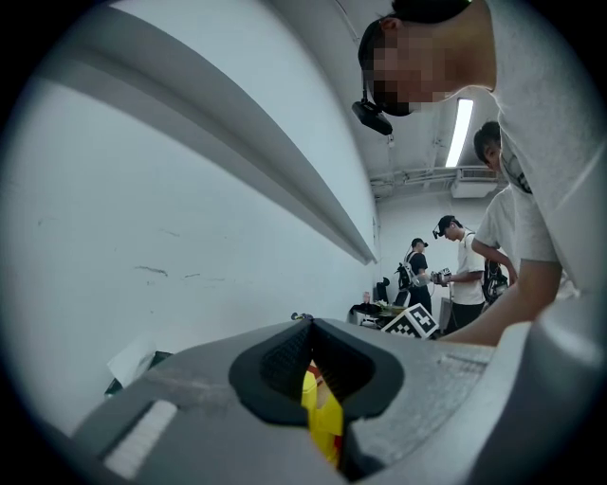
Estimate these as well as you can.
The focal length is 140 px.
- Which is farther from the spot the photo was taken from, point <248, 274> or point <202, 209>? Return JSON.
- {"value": "point <248, 274>"}
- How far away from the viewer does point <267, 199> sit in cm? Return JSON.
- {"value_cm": 57.0}
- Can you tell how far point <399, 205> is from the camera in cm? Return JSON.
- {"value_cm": 304.3}
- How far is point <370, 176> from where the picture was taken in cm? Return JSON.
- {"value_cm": 258.2}
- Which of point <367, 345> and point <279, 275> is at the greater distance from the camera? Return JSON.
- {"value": "point <279, 275>"}
